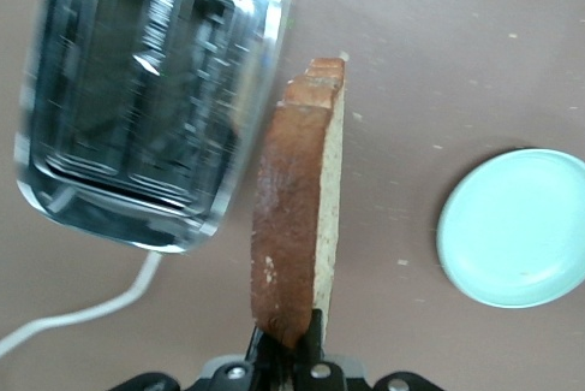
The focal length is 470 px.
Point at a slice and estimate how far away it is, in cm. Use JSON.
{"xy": [302, 201], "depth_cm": 12.9}
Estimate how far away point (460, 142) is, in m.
0.53
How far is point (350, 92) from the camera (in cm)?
50.6
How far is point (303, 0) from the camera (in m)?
0.48
